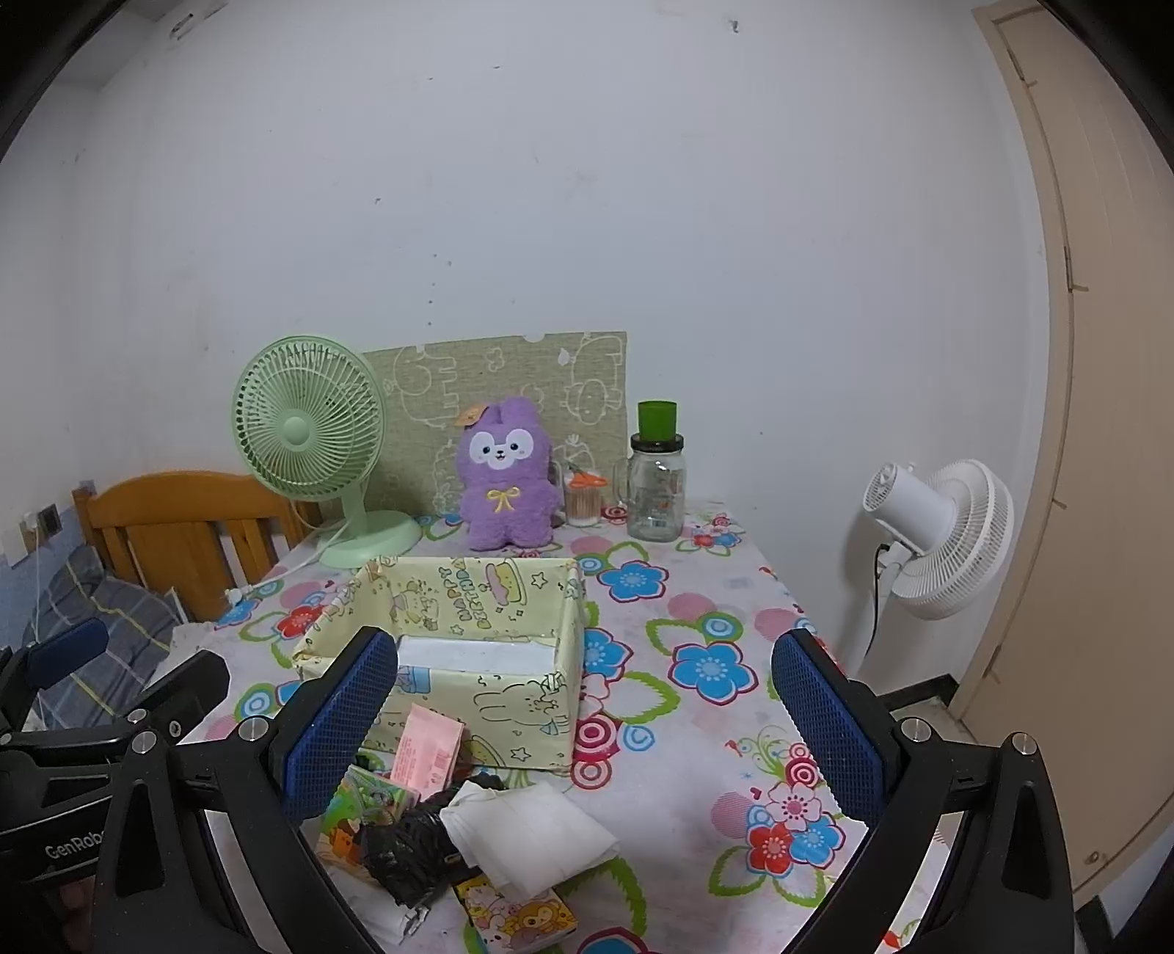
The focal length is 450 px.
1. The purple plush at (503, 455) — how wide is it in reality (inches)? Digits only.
4.9
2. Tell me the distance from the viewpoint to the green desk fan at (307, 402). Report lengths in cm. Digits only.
45.6
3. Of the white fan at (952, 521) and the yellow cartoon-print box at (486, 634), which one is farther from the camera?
white fan
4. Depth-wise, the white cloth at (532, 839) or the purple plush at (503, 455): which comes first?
white cloth
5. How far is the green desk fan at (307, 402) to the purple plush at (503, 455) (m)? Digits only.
0.277
